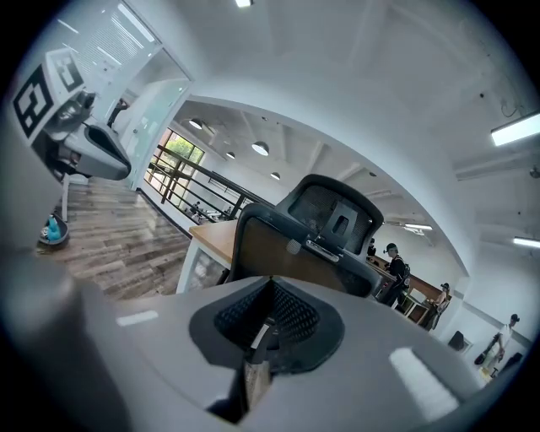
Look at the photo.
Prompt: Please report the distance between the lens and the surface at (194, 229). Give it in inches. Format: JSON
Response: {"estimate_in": 21.7}

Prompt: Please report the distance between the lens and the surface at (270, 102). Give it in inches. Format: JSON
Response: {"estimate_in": 58.3}

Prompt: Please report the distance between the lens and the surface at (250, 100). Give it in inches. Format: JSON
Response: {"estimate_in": 60.0}

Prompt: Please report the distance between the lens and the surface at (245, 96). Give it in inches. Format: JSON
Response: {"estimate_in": 60.0}

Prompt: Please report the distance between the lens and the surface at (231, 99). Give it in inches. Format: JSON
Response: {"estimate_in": 61.5}

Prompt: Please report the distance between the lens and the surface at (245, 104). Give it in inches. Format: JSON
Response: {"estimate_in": 60.7}

